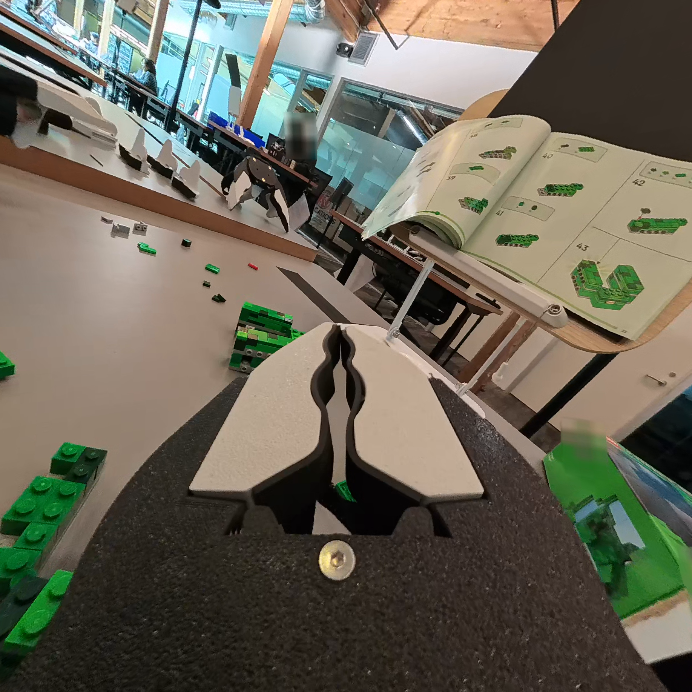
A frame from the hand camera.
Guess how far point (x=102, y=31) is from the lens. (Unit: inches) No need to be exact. 171 in
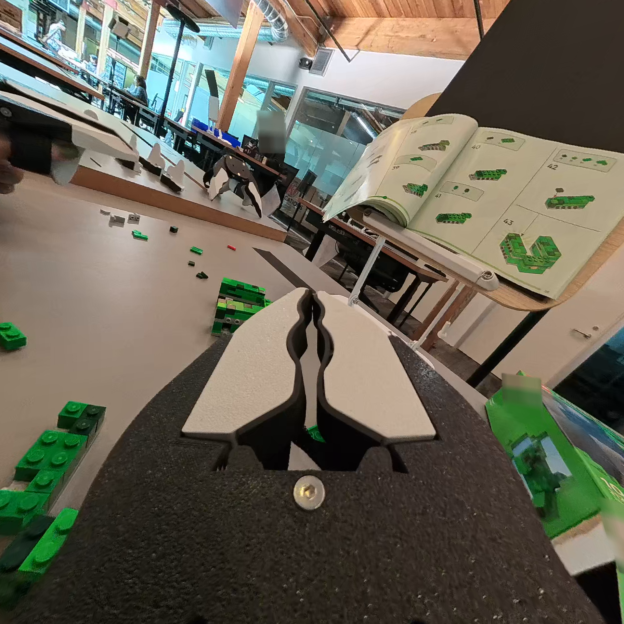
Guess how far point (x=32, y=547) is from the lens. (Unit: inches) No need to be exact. 3 in
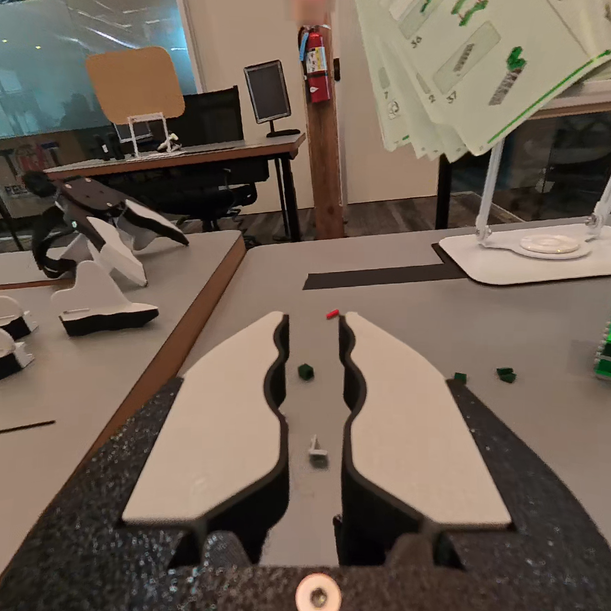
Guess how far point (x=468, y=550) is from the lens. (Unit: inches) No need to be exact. 2 in
